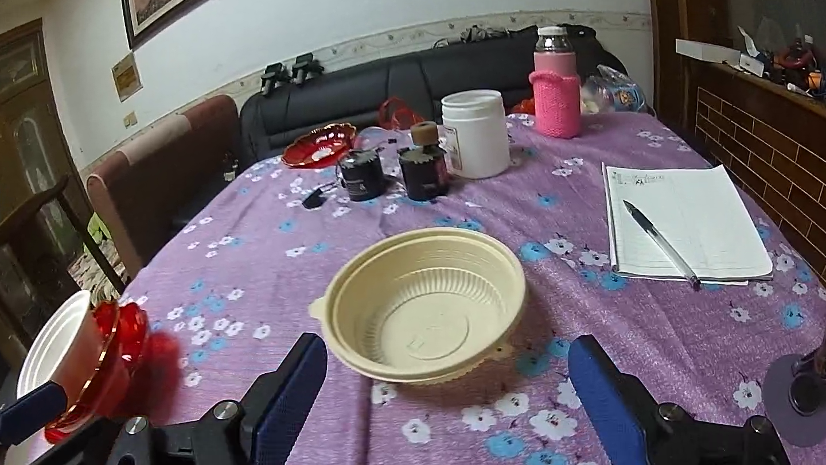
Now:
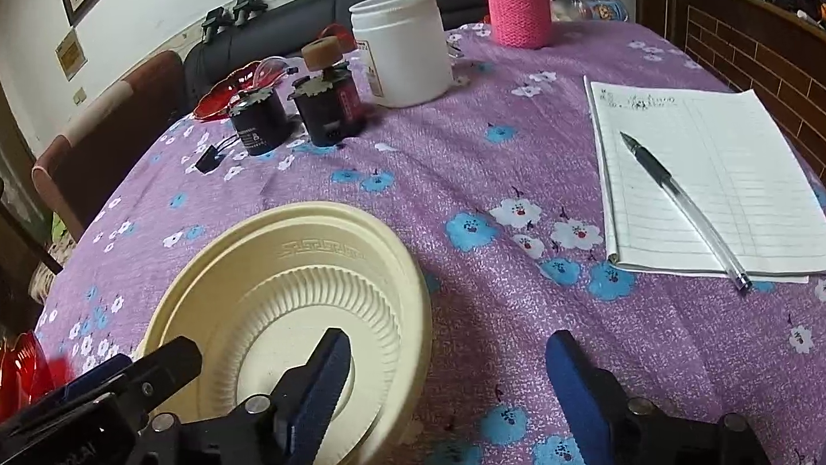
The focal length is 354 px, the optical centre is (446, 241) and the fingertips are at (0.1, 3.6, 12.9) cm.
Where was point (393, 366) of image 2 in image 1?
[498, 319]
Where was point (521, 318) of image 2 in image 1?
[565, 294]
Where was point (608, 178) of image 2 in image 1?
[613, 227]
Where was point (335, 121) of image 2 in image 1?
[431, 183]
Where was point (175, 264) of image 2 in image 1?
[303, 268]
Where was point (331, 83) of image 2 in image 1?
[432, 156]
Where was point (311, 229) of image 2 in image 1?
[443, 243]
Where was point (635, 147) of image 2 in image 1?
[632, 209]
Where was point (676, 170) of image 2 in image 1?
[657, 222]
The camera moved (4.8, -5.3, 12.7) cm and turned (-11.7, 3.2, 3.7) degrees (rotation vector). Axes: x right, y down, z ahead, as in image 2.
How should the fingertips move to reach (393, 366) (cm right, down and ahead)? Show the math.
In image 1: (498, 319)
Lens distortion: small
Without the rotation = (498, 319) rotated by (11.7, -3.2, -3.7) degrees = (479, 242)
Disparity in y = 242 - 366 = -124 px
Pixels from centre = 242 - 241 = 1 px
Depth = (focal length * move down - pixels from centre * move ahead) / disparity = (354 * (-5.3) - 1 * 12.7) / (-124) = (-1876.2 - 12.7) / (-124) = -1888.9 / (-124) = 15.2 cm
Right of the camera: about -2.4 cm
Down from the camera: about 5.7 cm
Offset = (right, down, depth) - fingertips = (-2.4, 5.7, 15.2) - (0.1, 3.6, 12.9) = (-2.5, 2.1, 2.3) cm
If I closed now, would that point be between the fingertips? no
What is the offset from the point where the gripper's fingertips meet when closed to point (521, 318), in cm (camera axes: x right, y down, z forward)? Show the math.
In image 1: (565, 294)
Lens distortion: small
Without the rotation = (565, 294) rotated by (11.7, -3.2, -3.7) degrees = (543, 214)
Disparity in y = 214 - 318 = -104 px
Pixels from centre = 214 - 241 = -27 px
Depth = (focal length * move down - pixels from centre * move ahead) / disparity = (354 * (-5.3) - (-27) * 12.7) / (-104) = (-1876.2 - (-342.9)) / (-104) = -1533.3 / (-104) = 14.7 cm
Right of the camera: about 3.2 cm
Down from the camera: about 3.4 cm
Offset = (right, down, depth) - fingertips = (3.2, 3.4, 14.7) - (0.1, 3.6, 12.9) = (3.1, -0.2, 1.8) cm
If I closed now, would that point be between the fingertips? no
